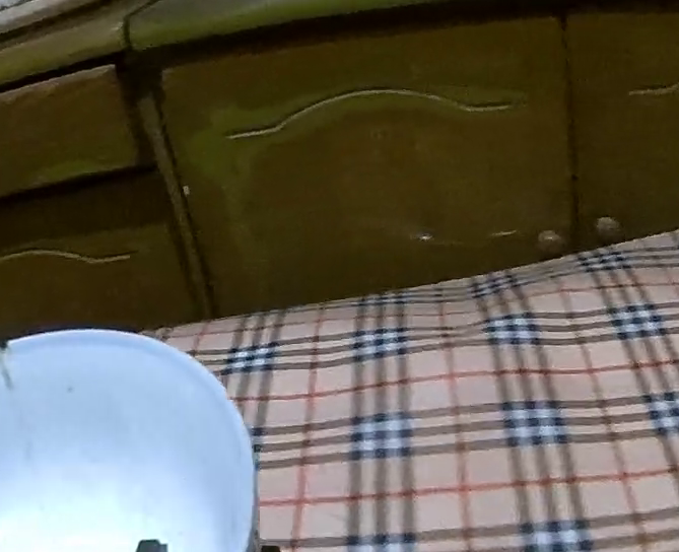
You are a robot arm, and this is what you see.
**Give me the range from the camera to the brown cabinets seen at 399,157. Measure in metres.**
~0.685 m.

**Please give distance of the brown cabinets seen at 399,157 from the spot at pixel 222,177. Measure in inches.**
~6.5 in.

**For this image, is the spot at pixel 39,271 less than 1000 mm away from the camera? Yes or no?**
Yes.

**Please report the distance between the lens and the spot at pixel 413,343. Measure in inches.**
~21.9 in.

